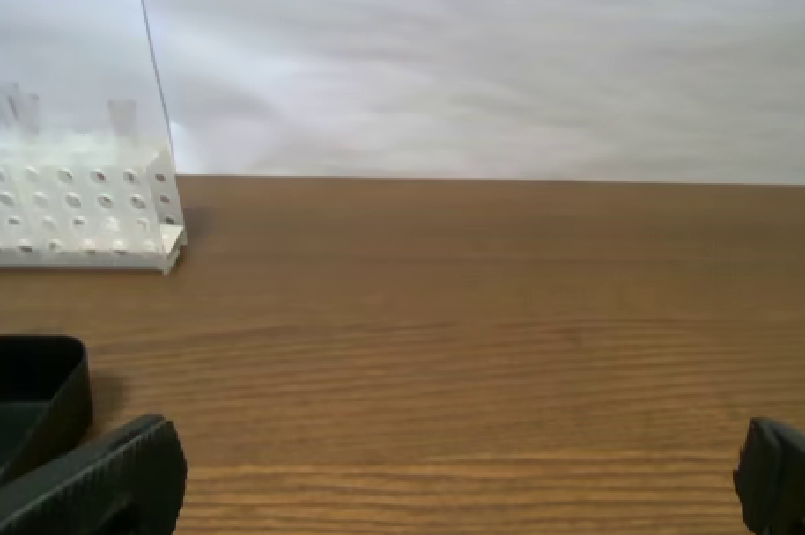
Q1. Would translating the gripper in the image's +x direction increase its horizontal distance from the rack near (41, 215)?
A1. Yes

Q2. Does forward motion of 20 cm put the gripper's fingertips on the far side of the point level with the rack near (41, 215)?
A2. No

